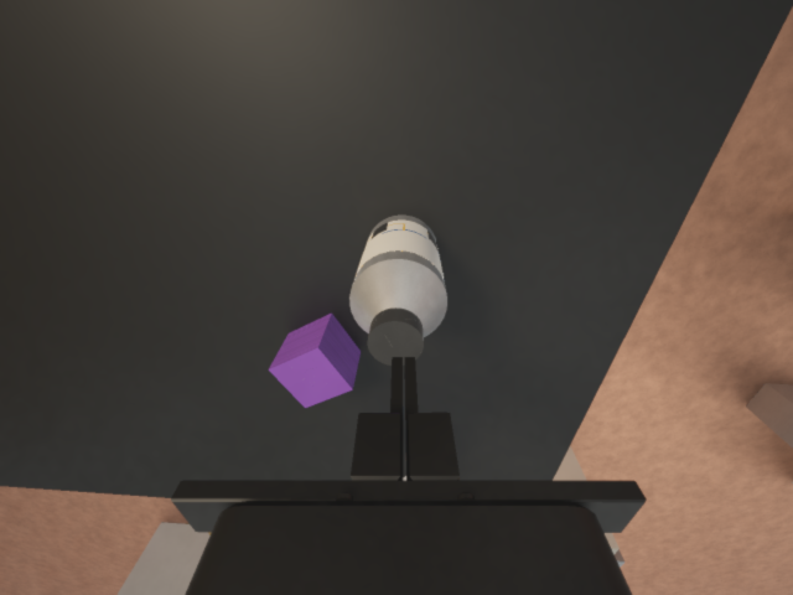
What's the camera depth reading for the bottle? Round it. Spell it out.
Eighteen centimetres.
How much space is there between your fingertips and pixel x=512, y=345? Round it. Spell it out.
Twenty-two centimetres.
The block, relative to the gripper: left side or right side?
Left.
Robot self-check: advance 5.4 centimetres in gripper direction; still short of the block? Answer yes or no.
Yes.
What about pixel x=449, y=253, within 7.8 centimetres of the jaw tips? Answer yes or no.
No.
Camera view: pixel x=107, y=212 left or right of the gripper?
Left.
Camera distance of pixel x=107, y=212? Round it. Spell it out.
Twenty-eight centimetres.
